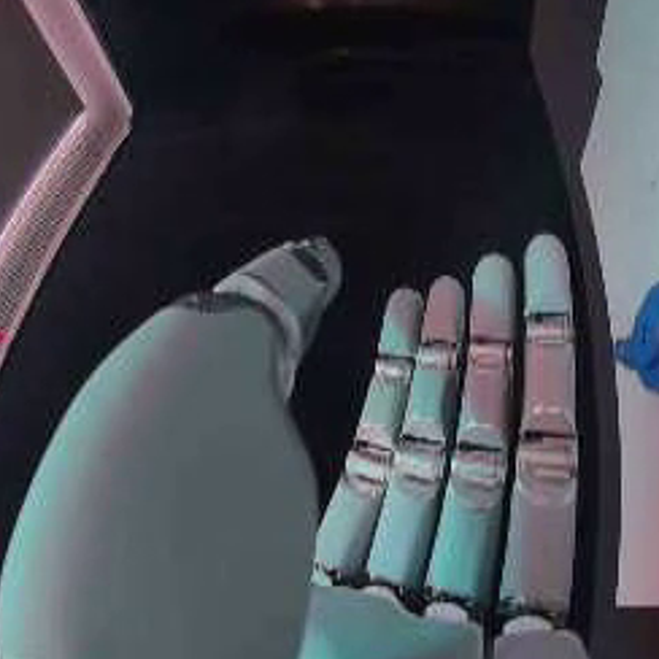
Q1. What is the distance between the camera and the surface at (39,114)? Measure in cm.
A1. 125.4

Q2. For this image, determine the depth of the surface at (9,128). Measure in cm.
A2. 112.4

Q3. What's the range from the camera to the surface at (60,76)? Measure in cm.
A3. 133.2

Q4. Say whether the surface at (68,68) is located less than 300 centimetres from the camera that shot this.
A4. Yes.

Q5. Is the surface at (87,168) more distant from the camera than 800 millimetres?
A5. Yes.

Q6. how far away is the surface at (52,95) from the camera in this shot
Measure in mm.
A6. 1306

